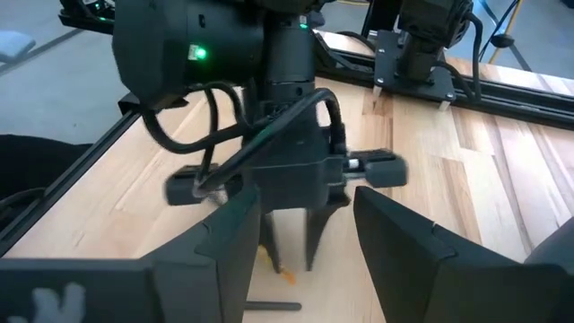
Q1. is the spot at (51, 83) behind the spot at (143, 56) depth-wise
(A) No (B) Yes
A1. B

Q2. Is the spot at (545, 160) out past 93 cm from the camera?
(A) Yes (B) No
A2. B

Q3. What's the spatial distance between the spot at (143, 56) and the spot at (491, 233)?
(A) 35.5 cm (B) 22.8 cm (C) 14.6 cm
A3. A

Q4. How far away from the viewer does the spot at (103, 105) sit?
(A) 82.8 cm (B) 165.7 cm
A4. B

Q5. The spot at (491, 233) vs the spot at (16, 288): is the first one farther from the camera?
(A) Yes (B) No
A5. A

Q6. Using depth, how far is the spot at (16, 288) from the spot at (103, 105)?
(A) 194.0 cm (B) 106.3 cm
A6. A

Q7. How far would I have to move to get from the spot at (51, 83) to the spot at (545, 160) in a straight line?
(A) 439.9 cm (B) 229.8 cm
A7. B

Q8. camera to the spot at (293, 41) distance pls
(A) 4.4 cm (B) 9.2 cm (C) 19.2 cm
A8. C

